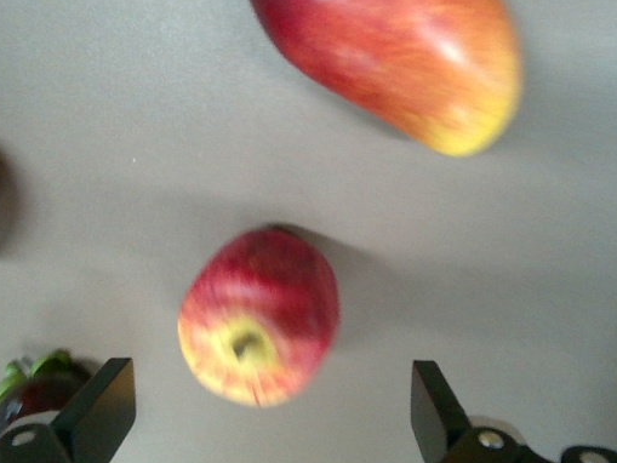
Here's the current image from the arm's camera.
From this photo, how wide is the apple? A rough figure will do.
6 centimeters
